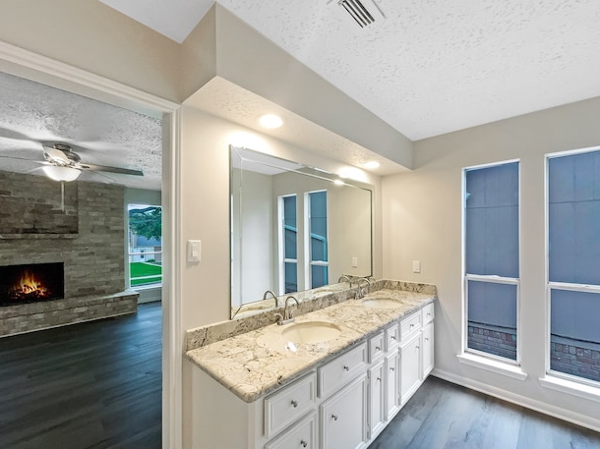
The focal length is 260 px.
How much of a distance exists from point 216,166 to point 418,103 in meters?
1.74

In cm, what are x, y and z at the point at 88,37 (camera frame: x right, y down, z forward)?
(-95, -84, 115)

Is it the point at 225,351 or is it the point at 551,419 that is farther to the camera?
the point at 551,419

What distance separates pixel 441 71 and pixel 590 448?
2.84 meters

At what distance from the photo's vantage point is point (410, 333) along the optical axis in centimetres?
234

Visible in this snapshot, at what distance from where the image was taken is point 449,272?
2.75m

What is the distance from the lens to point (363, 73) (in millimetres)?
1769

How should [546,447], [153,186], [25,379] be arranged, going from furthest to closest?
[153,186], [25,379], [546,447]

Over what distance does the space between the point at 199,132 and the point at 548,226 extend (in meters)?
2.94

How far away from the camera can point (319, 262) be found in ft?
8.23

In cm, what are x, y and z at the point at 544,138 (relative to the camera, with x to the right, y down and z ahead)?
(211, -74, 230)

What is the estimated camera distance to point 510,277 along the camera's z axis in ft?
8.29

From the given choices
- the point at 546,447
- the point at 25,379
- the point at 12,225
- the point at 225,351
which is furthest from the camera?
the point at 12,225

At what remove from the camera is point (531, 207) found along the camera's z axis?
234 cm

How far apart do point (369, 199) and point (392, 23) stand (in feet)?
6.33

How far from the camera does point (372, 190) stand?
3130 mm

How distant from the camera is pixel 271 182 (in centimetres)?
206

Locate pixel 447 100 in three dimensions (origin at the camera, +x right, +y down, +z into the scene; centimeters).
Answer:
(119, -101, 216)

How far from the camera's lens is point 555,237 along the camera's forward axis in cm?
235

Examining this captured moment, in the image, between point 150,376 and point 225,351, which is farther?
point 150,376

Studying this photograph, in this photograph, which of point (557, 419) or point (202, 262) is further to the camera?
point (557, 419)

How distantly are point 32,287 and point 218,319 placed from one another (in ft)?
16.5

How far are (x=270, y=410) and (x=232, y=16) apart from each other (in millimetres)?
1850
